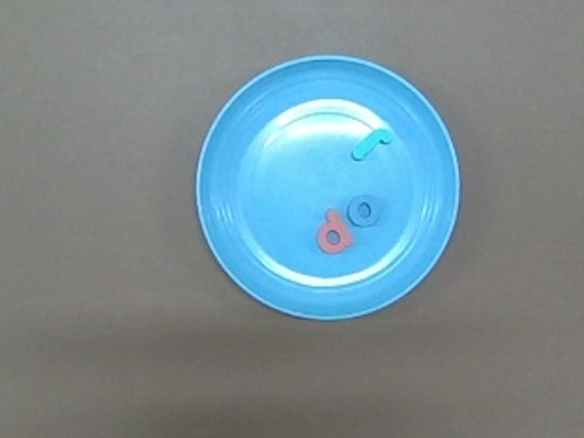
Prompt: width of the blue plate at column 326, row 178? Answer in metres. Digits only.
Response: 0.197

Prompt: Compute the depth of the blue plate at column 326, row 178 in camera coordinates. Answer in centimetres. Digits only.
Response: 56.3

